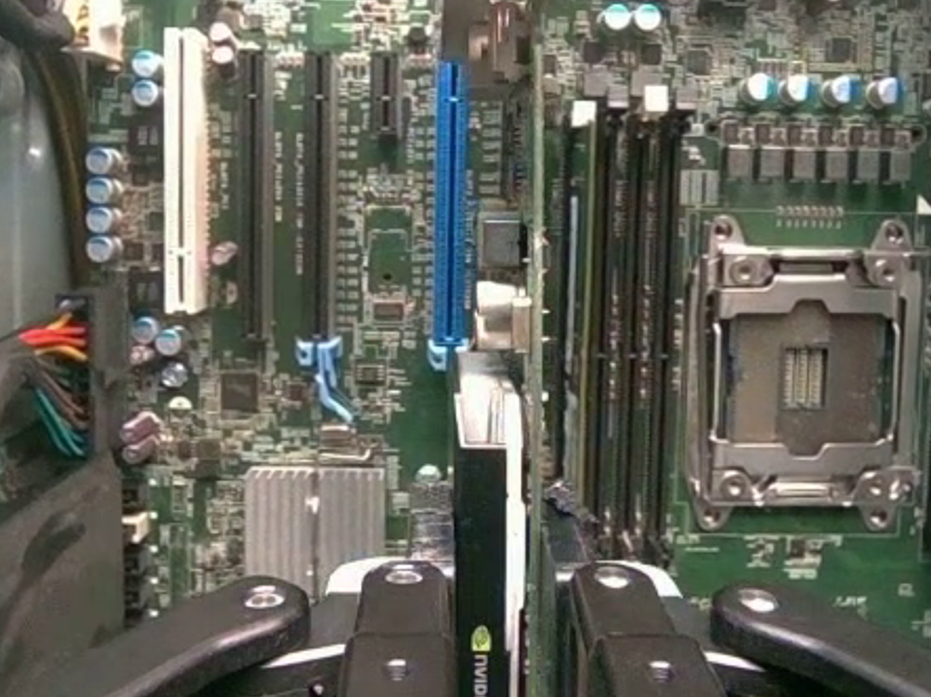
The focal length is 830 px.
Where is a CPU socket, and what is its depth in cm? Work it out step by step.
Location: (803, 334)
Opposite edges: (800, 505), (806, 249)
Span in the image = √((806 − 800)² + (505 − 249)²) = 256 px
Physical span ≈ 8.3 cm
Distance = focal length × physical span ÷ span in the image = 830 × 8.3 ÷ 256 = 26.9 cm
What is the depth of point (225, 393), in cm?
26.5
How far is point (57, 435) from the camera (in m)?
0.235
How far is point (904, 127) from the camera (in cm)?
26.4
